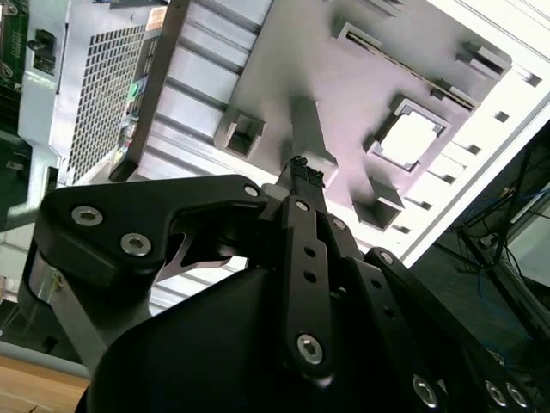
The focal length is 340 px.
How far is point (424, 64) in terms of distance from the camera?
0.311 meters

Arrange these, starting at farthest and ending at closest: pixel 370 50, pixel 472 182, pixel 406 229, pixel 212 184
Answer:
1. pixel 406 229
2. pixel 472 182
3. pixel 370 50
4. pixel 212 184

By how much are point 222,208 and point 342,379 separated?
5.7 centimetres

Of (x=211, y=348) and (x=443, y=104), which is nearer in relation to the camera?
(x=211, y=348)

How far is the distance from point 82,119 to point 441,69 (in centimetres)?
30.1

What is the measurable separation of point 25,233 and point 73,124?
0.084 metres

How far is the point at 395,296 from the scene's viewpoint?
0.351 feet

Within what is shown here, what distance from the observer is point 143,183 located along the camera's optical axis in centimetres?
9.3

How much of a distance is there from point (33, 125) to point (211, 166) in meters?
0.209

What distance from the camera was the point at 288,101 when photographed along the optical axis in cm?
33.5

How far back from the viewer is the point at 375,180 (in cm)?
37.6

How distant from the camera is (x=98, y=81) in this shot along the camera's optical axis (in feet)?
0.703

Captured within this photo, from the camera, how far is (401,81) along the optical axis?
0.319 m

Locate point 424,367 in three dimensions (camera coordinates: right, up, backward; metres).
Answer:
(0.032, -0.034, -0.071)

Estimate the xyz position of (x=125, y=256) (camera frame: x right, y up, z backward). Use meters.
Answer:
(-0.030, -0.011, -0.069)

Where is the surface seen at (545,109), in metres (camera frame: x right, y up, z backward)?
(0.269, 0.094, -0.333)

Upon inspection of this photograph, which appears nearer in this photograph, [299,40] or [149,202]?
[149,202]

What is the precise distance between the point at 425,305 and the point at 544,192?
48.35 inches

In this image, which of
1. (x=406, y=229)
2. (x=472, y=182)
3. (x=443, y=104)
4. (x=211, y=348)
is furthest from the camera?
(x=406, y=229)

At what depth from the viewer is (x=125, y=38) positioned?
226 mm

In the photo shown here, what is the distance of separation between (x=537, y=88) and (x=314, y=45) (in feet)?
0.721

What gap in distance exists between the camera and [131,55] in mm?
250
